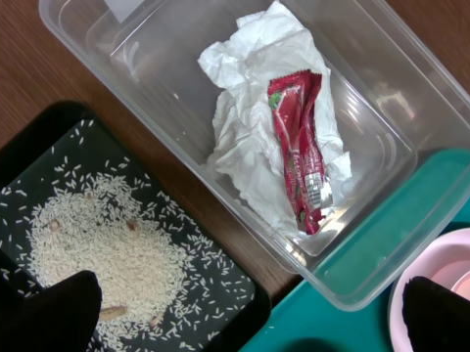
Aiming the tool tip at the red sauce packet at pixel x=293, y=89 without moving forward requires 0.034 m right and 0.020 m up.
The distance from the fingertips to the white napkin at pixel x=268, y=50 is 0.247 m.
Right now, the black tray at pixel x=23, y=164 is 0.304 m from the gripper tips.
The gripper's remaining advance to be level with the red sauce packet is 0.206 m.
